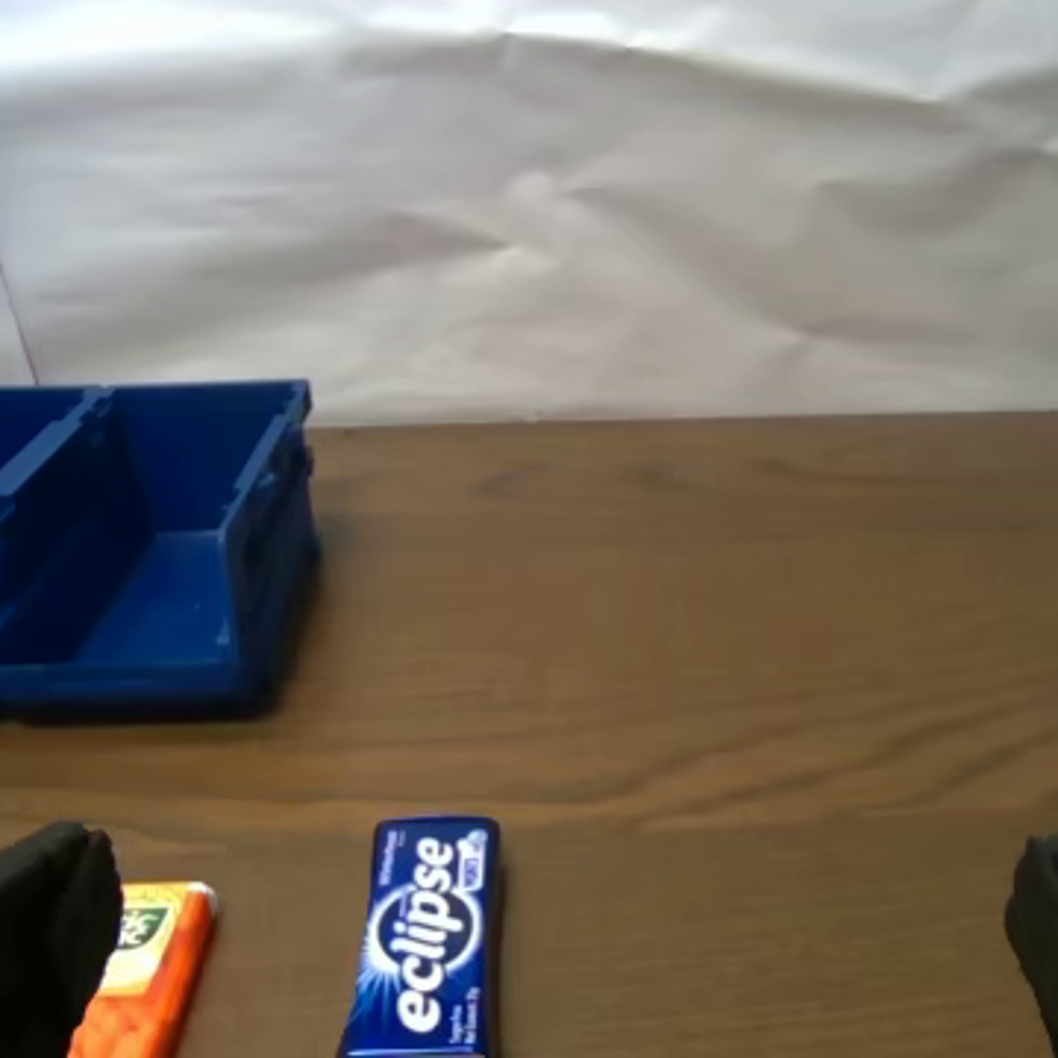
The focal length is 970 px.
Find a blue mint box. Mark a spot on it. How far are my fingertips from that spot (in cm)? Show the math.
Where the fingertips would meet: pixel (576, 834), depth ≈ 9.9 cm
Blue mint box: pixel (433, 924), depth ≈ 26.4 cm
Forward = object depth - fingertip depth = 26.4 - 9.9 = 16.5 cm
Right of the fingertips ≈ -3.9 cm
Down from the fingertips ≈ 7.6 cm
Total distance = √(forward² + right² + down²) = √(16.5² + (-3.9)² + 7.6²) = 18.6 cm
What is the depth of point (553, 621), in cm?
43.1
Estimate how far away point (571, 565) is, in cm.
47.1
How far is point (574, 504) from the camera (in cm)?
53.0
